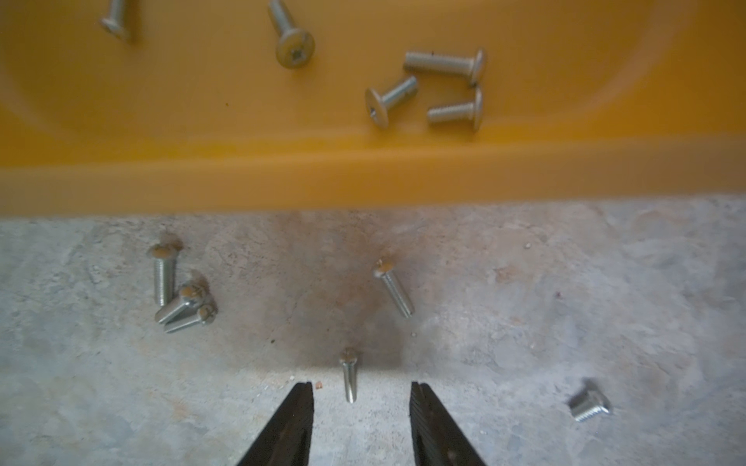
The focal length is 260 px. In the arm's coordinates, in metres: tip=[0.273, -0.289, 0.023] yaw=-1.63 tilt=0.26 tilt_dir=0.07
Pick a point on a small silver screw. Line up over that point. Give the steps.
Small silver screw: at (379, 104)
Where the gripper would land: (365, 365)
Gap right in the picture: about 0.005 m
Gap up in the picture: about 0.090 m
Picture right, in the arm's axes = (cos(yaw), sin(yaw)) = (cos(-1.63), sin(-1.63)) = (-0.059, -0.998)
Picture up, in the arm's axes = (-sin(yaw), cos(yaw)) = (0.998, -0.059)
Move = gap right * picture right + gap up * picture up = 0.005 * (-0.059, -0.998) + 0.090 * (0.998, -0.059) = (0.090, -0.010) m
Goal = tip + move = (0.273, -0.289) + (0.090, -0.010) = (0.363, -0.299) m
Distance to move = sqrt(0.090^2 + (-0.010)^2) = 0.091 m
Already lined up (within 0.02 m)? 0.091 >= 0.02, so no
